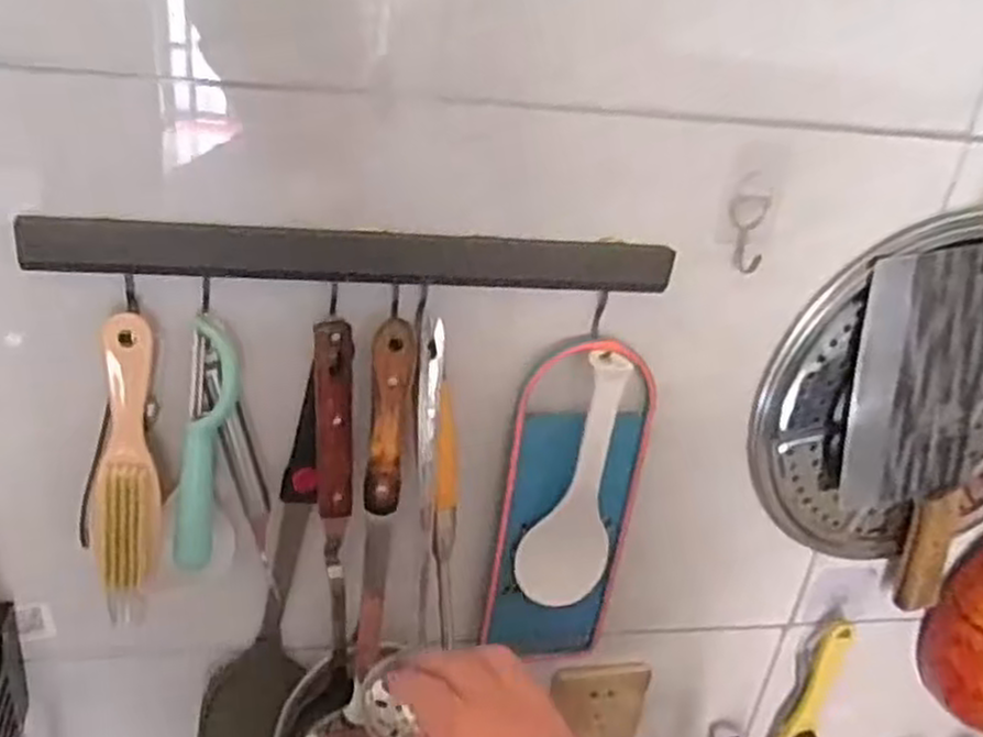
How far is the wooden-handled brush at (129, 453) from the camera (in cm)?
50.5
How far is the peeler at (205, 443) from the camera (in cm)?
51.4
